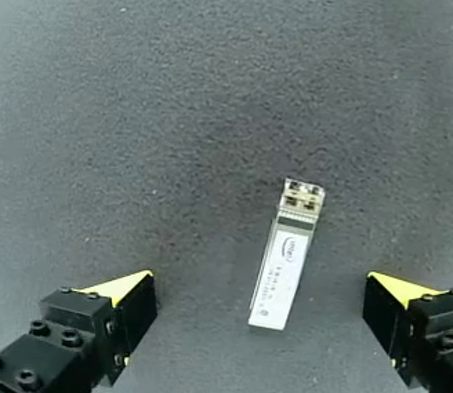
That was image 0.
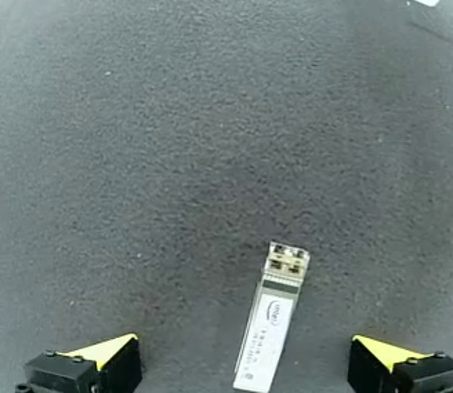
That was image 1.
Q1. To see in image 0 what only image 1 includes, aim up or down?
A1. up

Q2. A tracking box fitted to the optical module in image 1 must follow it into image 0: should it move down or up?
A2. up

